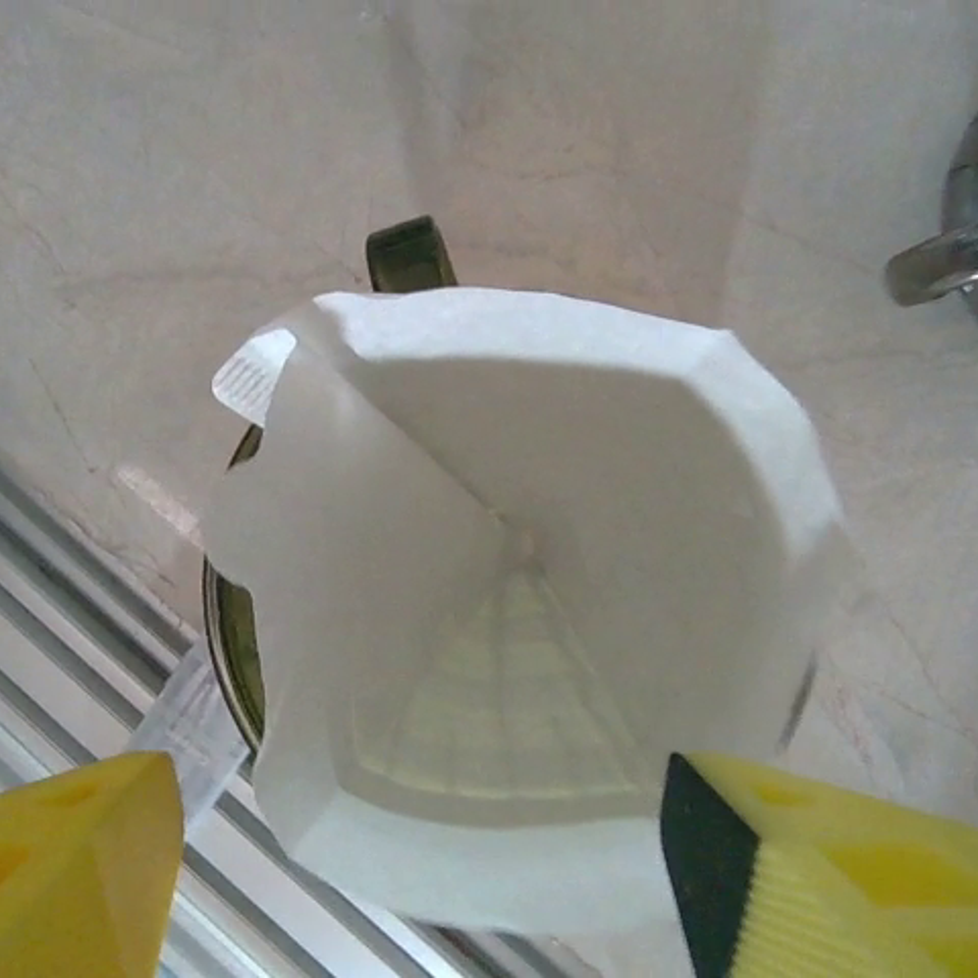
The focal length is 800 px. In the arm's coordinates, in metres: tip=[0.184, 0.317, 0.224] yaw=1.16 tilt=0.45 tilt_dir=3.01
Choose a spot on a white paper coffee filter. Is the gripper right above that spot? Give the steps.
White paper coffee filter: pixel (522, 591)
Spot straight below the gripper: (472, 636)
Offset right in the picture ≈ 0.011 m
Offset up in the picture ≈ 0.008 m
Picture right, in the arm's axes = (cos(yaw), sin(yaw)) = (cos(1.16), sin(1.16)) = (0.399, 0.917)
Picture up, in the arm's axes = (-sin(yaw), cos(yaw)) = (-0.917, 0.399)
Move = offset right × picture right + offset up × picture up = 0.011 × (0.399, 0.917) + 0.008 × (-0.917, 0.399) = (-0.003, 0.013) m
Goal = tip + move = (0.184, 0.317) + (-0.003, 0.013) = (0.181, 0.330) m
Distance to move = √((-0.003)² + 0.013²) = 0.013 m
Lined up (within 0.02 m)? 0.013 < 0.02, so yes
